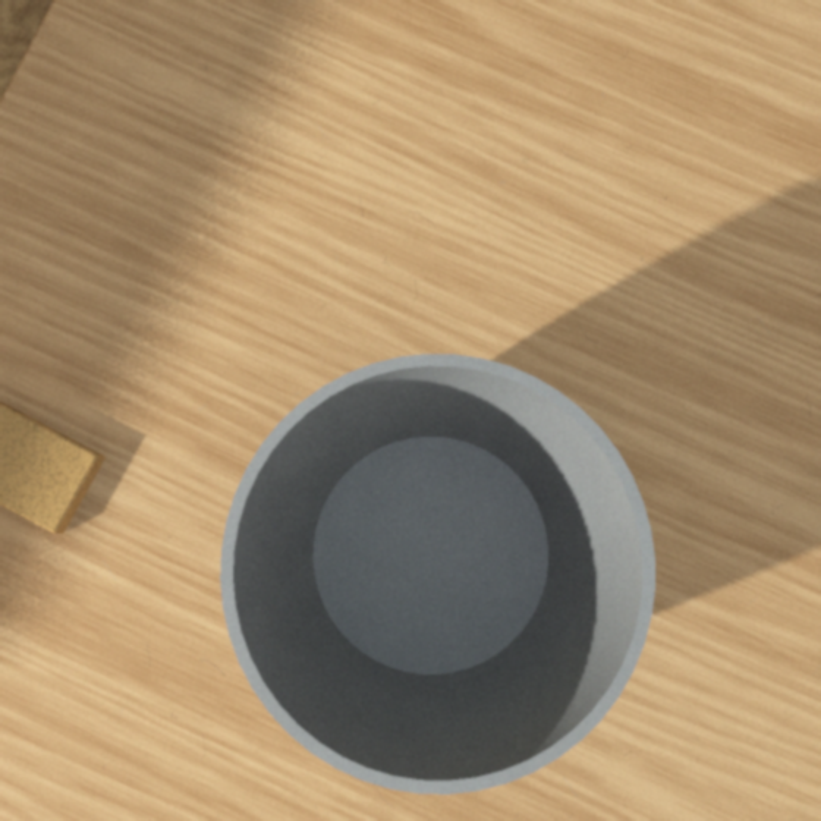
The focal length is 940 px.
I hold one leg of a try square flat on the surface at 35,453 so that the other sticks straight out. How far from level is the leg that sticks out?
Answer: about 90 deg
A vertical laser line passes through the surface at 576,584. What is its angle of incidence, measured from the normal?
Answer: about 79 deg
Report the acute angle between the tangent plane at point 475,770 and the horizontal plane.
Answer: about 88 deg
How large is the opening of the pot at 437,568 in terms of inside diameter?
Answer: about 11.4 cm
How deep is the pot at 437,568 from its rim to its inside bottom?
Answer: about 9.6 cm
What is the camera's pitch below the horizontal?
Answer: about 84 deg
